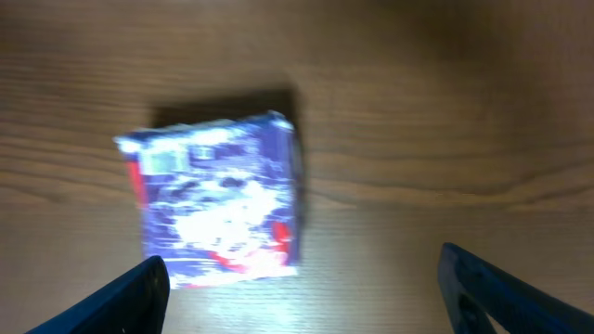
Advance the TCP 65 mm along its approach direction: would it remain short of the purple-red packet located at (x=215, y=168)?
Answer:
yes
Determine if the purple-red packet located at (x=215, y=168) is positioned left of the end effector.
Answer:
yes
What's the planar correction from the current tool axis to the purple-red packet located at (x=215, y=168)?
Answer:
left 57 mm, down 20 mm
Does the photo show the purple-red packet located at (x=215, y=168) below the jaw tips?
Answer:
no
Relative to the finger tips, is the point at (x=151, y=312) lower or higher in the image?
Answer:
lower
